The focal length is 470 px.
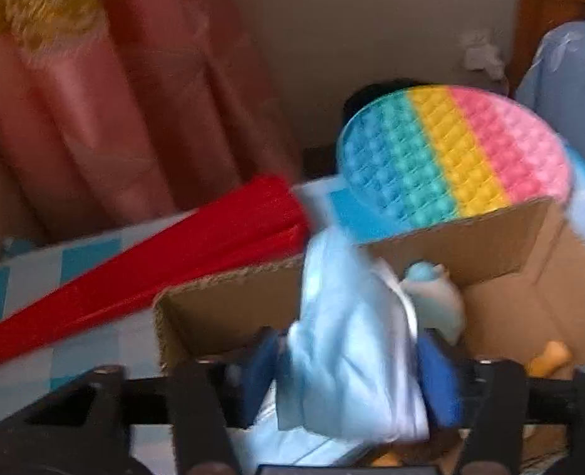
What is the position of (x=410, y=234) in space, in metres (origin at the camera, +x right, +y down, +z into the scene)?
(0.060, -0.002, 0.235)

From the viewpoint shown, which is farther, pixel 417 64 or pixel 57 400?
pixel 417 64

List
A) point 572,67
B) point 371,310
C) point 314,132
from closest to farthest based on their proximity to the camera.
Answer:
point 371,310
point 572,67
point 314,132

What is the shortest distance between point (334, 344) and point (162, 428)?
0.566 feet

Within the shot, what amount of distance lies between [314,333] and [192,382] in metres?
0.049

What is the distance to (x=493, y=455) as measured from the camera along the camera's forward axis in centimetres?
6.1

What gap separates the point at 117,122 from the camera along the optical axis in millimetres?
373

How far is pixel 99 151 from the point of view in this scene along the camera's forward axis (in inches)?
14.82

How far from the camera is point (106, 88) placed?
13.78 inches

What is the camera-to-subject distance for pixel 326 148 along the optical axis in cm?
116.8

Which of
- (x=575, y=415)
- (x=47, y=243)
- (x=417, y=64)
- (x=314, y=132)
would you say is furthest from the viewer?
(x=314, y=132)

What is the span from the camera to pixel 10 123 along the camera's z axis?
1.337 ft

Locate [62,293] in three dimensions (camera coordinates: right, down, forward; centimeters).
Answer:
(-16.7, 4.1, 30.9)

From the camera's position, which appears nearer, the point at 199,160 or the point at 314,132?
the point at 199,160

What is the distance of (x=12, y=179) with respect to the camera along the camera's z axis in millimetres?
465

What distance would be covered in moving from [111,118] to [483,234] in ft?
0.998

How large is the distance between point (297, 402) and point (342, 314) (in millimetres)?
29

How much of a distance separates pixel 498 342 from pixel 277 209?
0.560ft

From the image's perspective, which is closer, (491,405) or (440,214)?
(491,405)

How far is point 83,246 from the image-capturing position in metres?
0.354

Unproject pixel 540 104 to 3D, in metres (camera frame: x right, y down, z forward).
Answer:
(0.523, -0.286, 0.867)

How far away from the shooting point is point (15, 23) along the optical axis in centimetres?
28.5

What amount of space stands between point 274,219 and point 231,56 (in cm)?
57.8
